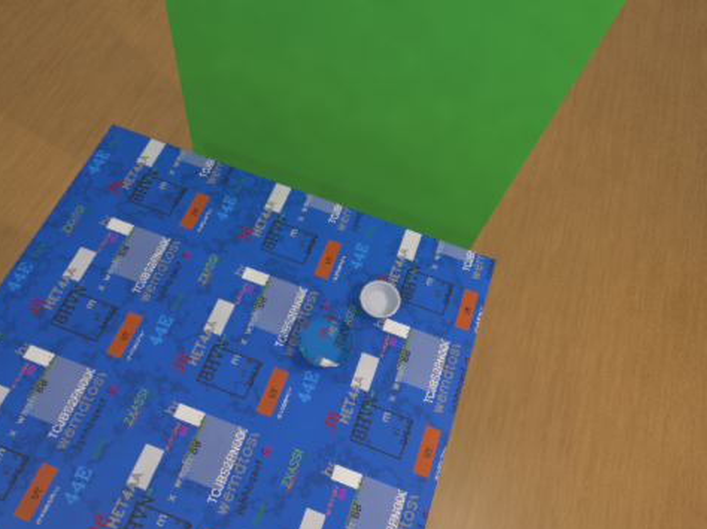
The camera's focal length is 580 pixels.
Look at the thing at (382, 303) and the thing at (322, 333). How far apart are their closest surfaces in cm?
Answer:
3.7
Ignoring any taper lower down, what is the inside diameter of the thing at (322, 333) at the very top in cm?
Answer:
8.5
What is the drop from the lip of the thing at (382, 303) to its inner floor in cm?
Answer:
1.8
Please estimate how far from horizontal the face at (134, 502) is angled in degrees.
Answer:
0
